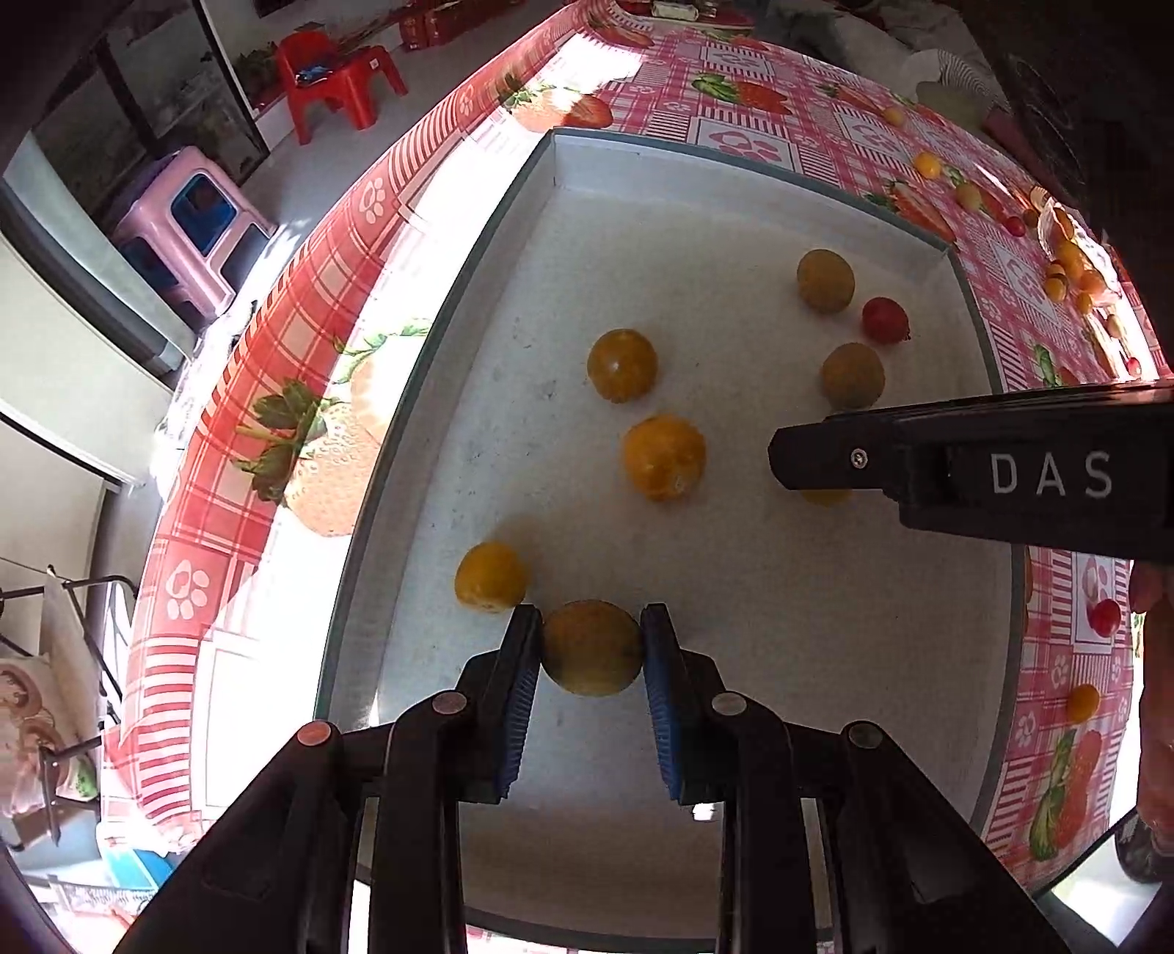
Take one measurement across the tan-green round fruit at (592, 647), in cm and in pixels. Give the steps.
Actual span ≈ 2.5 cm
Edges: (592, 599), (592, 696)
Apparent span = 696 - 599 = 97 px
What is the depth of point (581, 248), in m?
0.17
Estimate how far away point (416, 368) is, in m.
0.12
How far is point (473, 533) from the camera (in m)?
0.14
